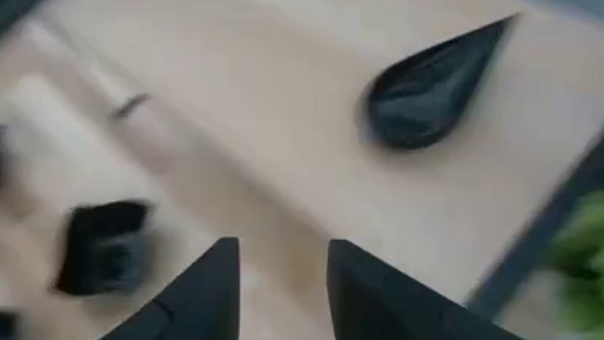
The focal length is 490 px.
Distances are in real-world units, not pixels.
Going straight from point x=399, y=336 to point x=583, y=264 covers 20.6 cm.
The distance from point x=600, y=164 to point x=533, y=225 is 4.9 cm.
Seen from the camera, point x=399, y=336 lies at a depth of 7.1 cm.
